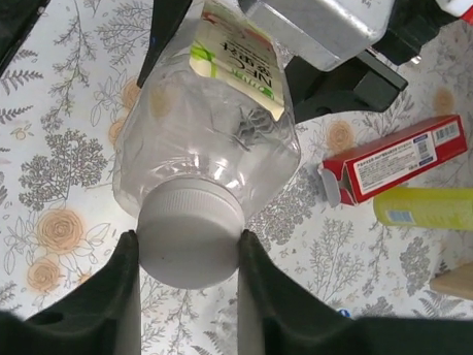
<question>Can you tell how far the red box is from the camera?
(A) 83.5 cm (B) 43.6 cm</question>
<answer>B</answer>
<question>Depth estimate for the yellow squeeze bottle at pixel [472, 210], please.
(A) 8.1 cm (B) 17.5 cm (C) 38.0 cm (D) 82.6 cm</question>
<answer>C</answer>
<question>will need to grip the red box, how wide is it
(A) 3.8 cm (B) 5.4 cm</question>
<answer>B</answer>
